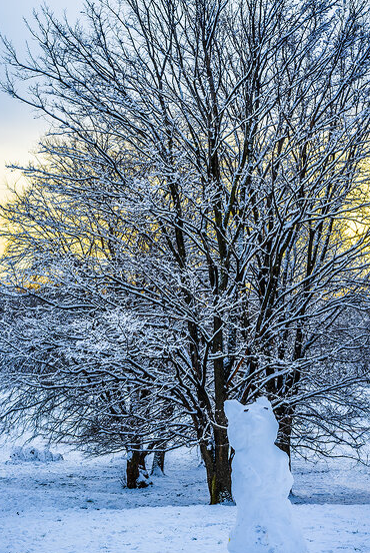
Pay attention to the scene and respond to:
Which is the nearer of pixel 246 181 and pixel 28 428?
pixel 246 181

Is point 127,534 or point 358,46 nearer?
point 127,534

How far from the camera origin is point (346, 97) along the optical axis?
37.3ft

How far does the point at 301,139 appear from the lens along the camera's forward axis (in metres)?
10.0

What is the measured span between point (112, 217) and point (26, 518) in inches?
213

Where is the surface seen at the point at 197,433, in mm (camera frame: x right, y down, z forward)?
(234, 2970, 10644)

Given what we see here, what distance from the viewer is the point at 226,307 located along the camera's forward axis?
9.30m

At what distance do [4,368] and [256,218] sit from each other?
5844 millimetres

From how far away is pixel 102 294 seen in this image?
33.4 feet

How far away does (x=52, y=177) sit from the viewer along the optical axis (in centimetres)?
1056

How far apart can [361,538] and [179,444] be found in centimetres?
524

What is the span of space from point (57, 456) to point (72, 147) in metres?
12.7

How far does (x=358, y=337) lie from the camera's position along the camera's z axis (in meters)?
11.9

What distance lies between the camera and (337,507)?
9193 millimetres

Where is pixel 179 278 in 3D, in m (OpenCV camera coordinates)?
(-0.10, 0.04, 9.84)

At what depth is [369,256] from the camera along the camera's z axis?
35.3 ft

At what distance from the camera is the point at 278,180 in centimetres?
1098

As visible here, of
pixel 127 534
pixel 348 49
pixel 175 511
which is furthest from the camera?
pixel 348 49

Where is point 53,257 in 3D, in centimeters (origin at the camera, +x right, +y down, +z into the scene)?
(-240, -36, 1029)

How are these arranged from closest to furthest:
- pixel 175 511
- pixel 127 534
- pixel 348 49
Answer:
1. pixel 127 534
2. pixel 175 511
3. pixel 348 49

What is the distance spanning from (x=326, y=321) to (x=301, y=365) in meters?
1.80

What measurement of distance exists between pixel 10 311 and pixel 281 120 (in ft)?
22.1
